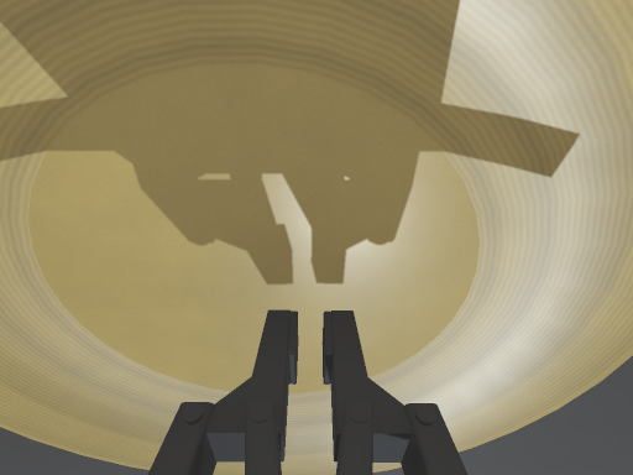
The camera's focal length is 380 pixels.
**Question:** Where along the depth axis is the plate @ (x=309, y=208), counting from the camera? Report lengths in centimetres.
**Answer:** The plate @ (x=309, y=208) appears at a camera distance of 10.7 centimetres.

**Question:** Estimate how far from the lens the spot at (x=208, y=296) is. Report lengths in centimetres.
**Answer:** The estimated depth of the spot at (x=208, y=296) from the camera is 13.0 centimetres.

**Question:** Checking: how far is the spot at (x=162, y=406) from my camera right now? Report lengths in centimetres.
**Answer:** In this image, the depth of the spot at (x=162, y=406) is roughly 16.8 centimetres.

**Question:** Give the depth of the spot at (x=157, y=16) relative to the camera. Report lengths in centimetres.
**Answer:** The spot at (x=157, y=16) is at a depth of 7.4 centimetres.

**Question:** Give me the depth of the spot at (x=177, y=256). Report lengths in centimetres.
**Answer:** From the lens, the spot at (x=177, y=256) is about 11.8 centimetres away.

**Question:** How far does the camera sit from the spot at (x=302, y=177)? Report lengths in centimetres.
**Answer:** The spot at (x=302, y=177) sits 10.1 centimetres from the camera.

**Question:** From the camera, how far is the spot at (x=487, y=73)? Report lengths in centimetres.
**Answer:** From where the picture was taken, the spot at (x=487, y=73) is about 7.9 centimetres away.

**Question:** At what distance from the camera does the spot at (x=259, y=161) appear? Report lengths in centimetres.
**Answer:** The distance between the lens and the spot at (x=259, y=161) is 9.8 centimetres.

